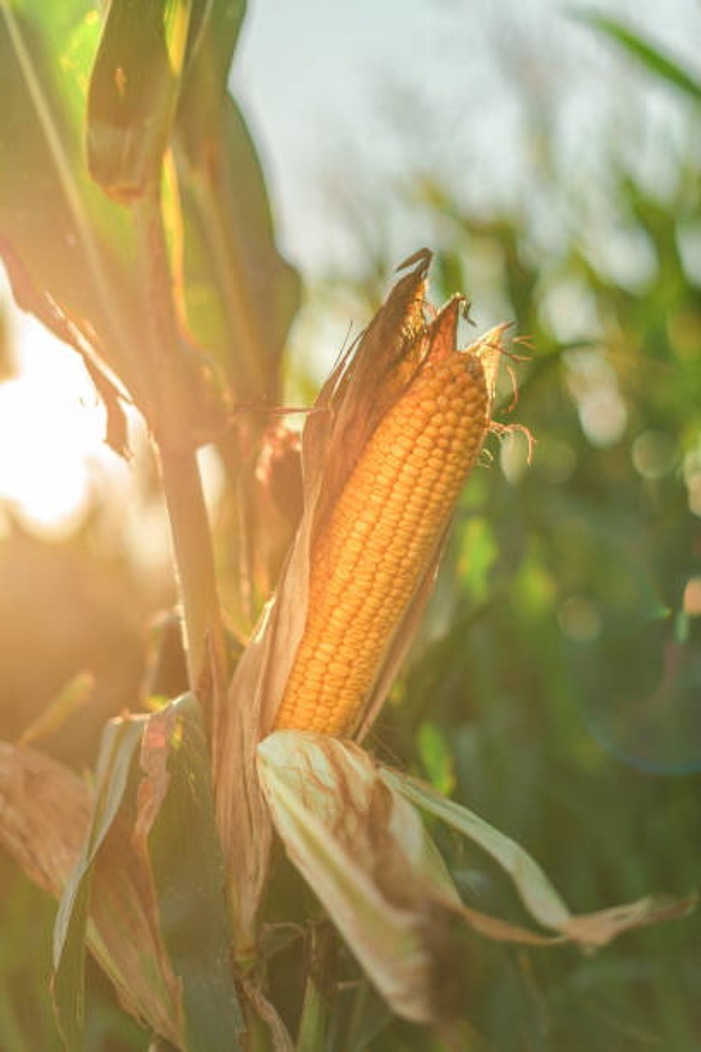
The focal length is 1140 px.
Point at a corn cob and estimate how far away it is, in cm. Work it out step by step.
Position in the image: (382, 542)
Opposite edges: (303, 727), (464, 353)
Size in the image = √((464 - 303)² + (727 - 353)²) = 407 px
Actual size ≈ 15.4 cm
Depth = focal length · actual size / size in the image = 1140 · 15.4 / 407 = 43.1 cm
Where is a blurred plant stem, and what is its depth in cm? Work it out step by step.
Position in the image: (179, 458)
Opposite edges: (148, 189), (215, 731)
Size in the image = √((215 - 148)² + (731 - 189)²) = 546 px
Actual size ≈ 22.6 cm
Depth = focal length · actual size / size in the image = 1140 · 22.6 / 546 = 47.2 cm
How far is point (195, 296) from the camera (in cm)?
59.5
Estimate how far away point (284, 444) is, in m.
0.495
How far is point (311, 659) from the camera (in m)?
0.439
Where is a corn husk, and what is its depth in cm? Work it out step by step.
Position in the image: (287, 607)
Opposite edges: (241, 948), (421, 251)
Size in the image = √((421 - 241)² + (948 - 251)²) = 720 px
Actual size ≈ 27.8 cm
Depth = focal length · actual size / size in the image = 1140 · 27.8 / 720 = 44.0 cm
